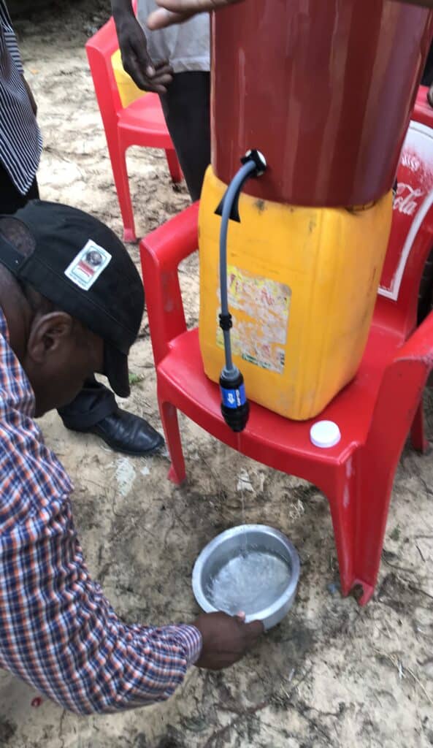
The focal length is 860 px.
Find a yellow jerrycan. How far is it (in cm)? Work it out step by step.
Location: (290, 294)
Endpoints: (286, 416), (293, 207)
Apparent size = √((293 − 286)² + (416 − 207)²) = 209 px
Physical size ≈ 33.4 cm
Distance from the camera = focal length × physical size ÷ apparent size = 860 × 33.4 ÷ 209 = 137.4 cm
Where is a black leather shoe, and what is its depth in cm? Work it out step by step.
Location: (126, 434)
Endpoints: (74, 428), (163, 443)
Apparent size = √((163 − 74)² + (443 − 428)²) = 90 px
Physical size ≈ 20.7 cm
Distance from the camera = focal length × physical size ÷ apparent size = 860 × 20.7 ÷ 90 = 197.8 cm
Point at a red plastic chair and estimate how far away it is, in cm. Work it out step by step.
Location: (126, 121)
Endpoints: (102, 27), (133, 241)
Apparent size = √((133 − 102)² + (241 − 27)²) = 216 px
Physical size ≈ 61.5 cm
Distance from the camera = focal length × physical size ÷ apparent size = 860 × 61.5 ÷ 216 = 244.9 cm
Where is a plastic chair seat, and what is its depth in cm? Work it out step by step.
Location: (272, 424)
Endpoints: (166, 394), (373, 407)
Apparent size = √((373 − 166)² + (407 − 394)²) = 207 px
Physical size ≈ 37.4 cm
Distance from the camera = focal length × physical size ÷ apparent size = 860 × 37.4 ÷ 207 = 155.4 cm
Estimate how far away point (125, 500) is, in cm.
187.4
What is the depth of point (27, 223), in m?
1.269
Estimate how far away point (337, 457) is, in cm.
143.8
